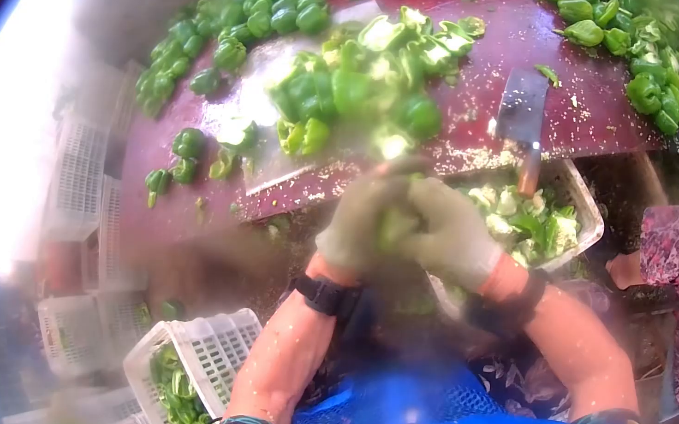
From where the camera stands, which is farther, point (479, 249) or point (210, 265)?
point (210, 265)

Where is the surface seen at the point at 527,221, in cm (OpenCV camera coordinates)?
(32.7, 1.0, 42.2)

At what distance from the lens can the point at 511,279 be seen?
22.0 centimetres

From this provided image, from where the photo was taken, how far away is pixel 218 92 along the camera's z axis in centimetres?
68.5

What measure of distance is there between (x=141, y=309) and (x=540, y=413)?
1454mm

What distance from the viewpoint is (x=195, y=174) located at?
682 mm

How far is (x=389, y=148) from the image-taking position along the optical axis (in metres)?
0.467

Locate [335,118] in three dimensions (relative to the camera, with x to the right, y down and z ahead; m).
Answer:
(-0.011, -0.177, 0.517)

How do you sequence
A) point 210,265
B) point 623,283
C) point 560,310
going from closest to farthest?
point 560,310 → point 623,283 → point 210,265

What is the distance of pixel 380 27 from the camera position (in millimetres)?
482

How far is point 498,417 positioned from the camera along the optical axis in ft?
0.539

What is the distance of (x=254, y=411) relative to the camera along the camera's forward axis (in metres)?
0.224

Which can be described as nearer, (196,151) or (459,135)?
(459,135)

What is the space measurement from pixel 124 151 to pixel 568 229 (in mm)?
1403

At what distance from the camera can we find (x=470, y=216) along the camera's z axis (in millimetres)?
235

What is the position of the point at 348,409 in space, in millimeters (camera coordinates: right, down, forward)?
(3, 195, 234)

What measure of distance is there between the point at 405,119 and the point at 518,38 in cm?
34.3

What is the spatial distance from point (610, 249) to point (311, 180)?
777 mm

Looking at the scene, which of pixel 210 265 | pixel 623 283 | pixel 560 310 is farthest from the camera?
pixel 210 265

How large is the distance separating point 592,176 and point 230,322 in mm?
1026

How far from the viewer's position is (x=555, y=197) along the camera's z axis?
46.1 centimetres

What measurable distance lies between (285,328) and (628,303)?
907 mm
